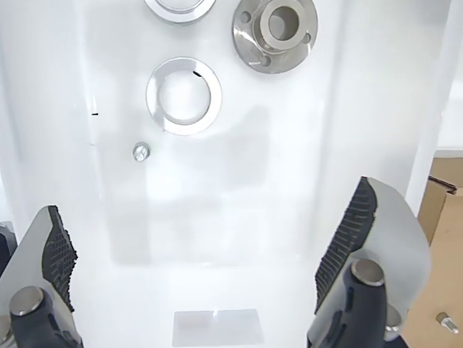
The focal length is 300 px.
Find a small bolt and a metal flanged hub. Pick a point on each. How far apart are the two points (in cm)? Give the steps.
Small bolt: at (142, 149), depth ≈ 21.6 cm
Metal flanged hub: at (274, 22), depth ≈ 18.1 cm
Gap across the image ≈ 11.7 cm
Depth gap = 21.6 − 18.1 = 3.5 cm
Straight-line distance = √(gap across the image² + depth gap²) = √(11.7² + 3.5²) = 12.2 cm
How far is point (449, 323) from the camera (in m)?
0.305
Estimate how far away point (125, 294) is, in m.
0.271
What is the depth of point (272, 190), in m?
0.241
